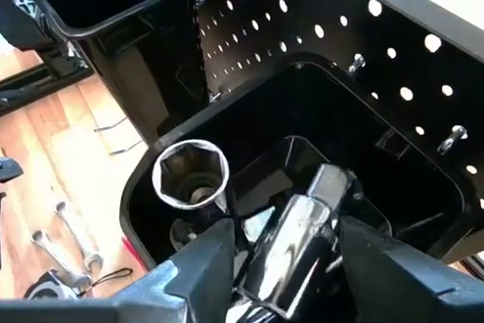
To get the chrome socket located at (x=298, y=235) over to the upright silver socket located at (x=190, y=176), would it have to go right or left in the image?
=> left
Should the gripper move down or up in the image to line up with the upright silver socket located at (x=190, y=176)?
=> up
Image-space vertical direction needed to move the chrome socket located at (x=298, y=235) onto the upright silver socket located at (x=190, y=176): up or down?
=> up
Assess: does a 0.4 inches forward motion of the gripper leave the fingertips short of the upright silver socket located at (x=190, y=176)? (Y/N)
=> Y
